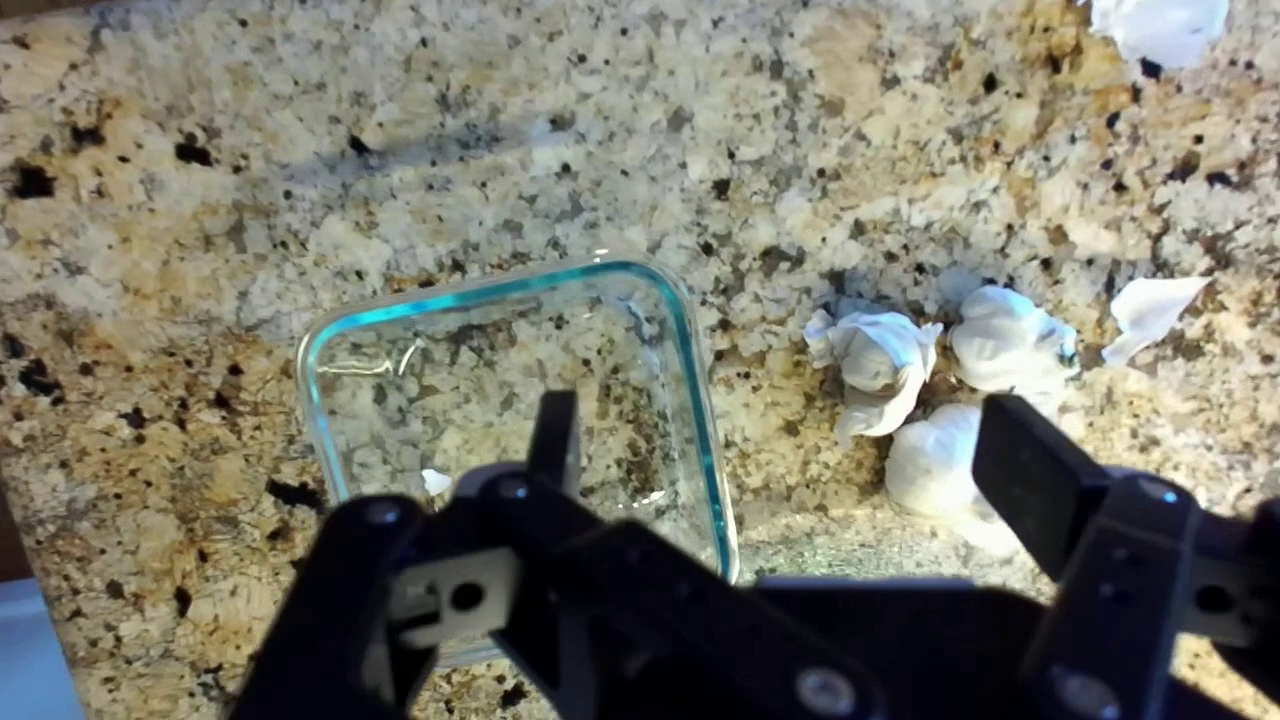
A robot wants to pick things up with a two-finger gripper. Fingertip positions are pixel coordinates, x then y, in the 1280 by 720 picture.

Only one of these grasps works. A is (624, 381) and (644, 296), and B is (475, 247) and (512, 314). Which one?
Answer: B

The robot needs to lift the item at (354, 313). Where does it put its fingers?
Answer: [[555, 310], [570, 226]]

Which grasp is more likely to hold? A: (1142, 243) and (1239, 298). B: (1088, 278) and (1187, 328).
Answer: B

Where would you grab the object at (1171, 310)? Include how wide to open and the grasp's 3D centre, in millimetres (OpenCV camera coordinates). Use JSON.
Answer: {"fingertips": [[1090, 279], [1186, 325]], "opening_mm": 53, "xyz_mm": [232, -28, 345]}

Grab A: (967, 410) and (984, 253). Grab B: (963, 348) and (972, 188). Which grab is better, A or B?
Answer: A

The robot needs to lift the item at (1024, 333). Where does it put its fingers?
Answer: [[965, 405], [1029, 273]]

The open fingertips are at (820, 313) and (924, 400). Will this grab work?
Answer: Yes

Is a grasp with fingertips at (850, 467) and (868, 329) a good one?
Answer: No

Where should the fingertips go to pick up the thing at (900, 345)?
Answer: [[874, 451], [875, 279]]

